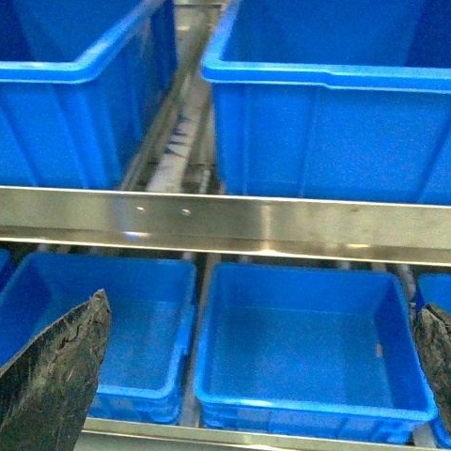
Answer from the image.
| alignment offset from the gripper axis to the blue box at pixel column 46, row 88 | 19.3 cm left / 0.5 cm up |
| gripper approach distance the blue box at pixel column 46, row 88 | 31.8 cm |
